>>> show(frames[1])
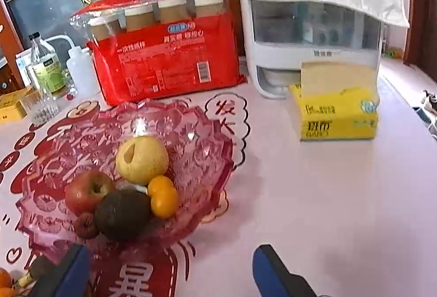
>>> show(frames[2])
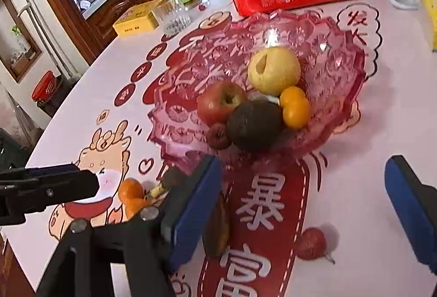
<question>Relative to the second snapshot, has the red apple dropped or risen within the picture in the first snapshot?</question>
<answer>Dropped.</answer>
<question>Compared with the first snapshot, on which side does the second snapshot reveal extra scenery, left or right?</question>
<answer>Left.</answer>
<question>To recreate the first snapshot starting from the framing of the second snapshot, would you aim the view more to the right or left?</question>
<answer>Right.</answer>
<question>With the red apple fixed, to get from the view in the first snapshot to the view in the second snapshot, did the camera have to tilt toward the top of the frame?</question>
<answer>No.</answer>
